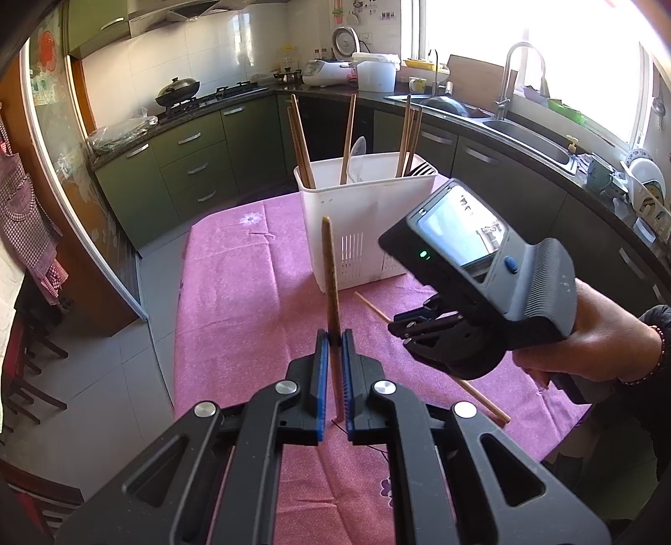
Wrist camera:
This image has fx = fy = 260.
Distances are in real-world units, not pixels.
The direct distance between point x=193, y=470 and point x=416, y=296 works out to 32.2 centimetres.
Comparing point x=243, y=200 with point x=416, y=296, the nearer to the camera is point x=416, y=296.
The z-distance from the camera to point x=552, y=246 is 13.4 centimetres.
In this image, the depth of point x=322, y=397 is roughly 7.7 centimetres.
